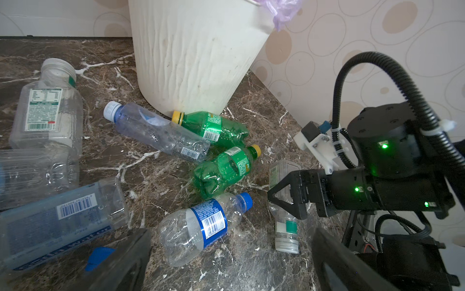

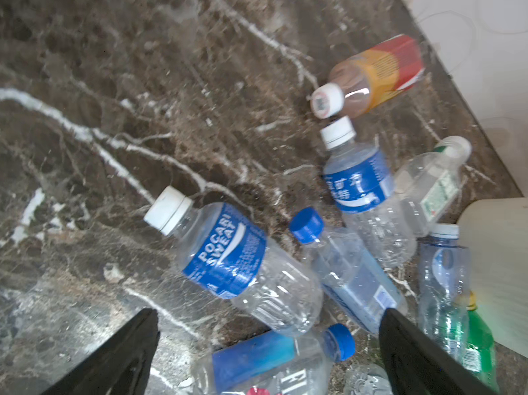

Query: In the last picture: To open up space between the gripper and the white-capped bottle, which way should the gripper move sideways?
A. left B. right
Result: A
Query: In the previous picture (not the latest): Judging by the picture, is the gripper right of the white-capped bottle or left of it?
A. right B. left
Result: A
